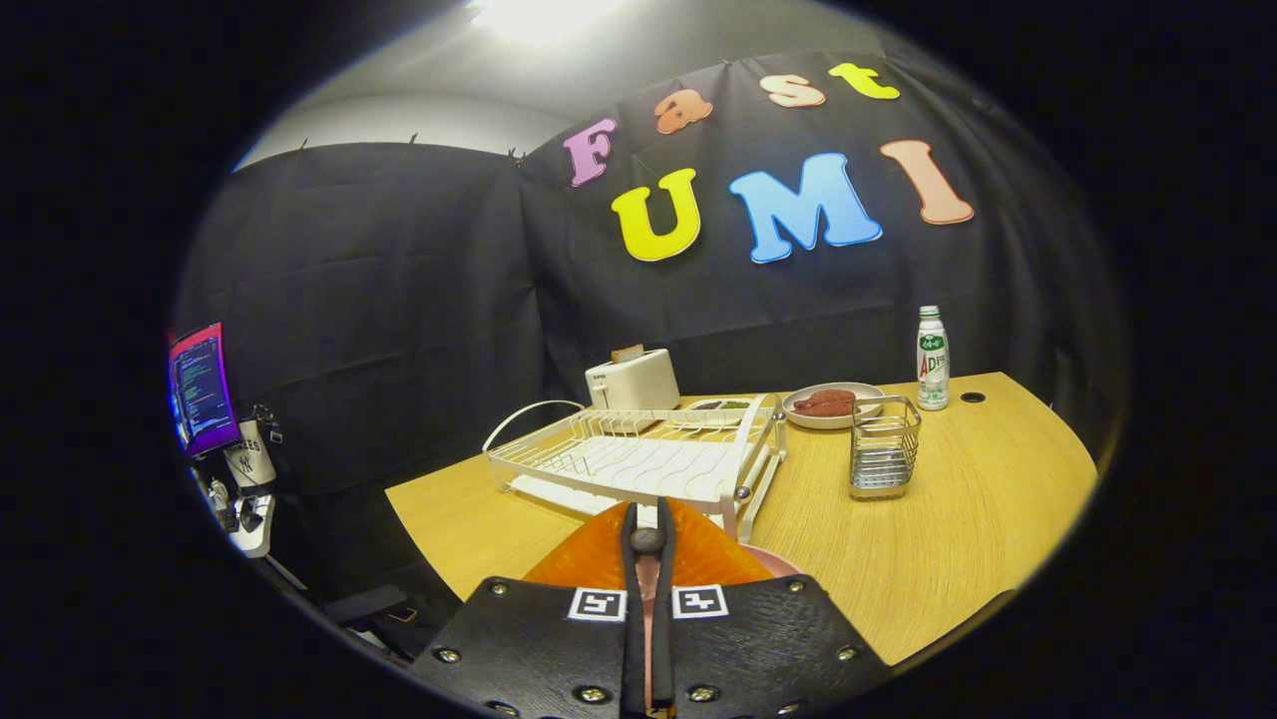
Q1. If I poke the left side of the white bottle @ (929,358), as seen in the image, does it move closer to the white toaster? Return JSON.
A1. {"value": "no"}

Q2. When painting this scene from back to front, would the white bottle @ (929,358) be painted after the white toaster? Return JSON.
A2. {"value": "yes"}

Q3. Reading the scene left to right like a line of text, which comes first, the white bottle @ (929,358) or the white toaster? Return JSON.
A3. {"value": "the white toaster"}

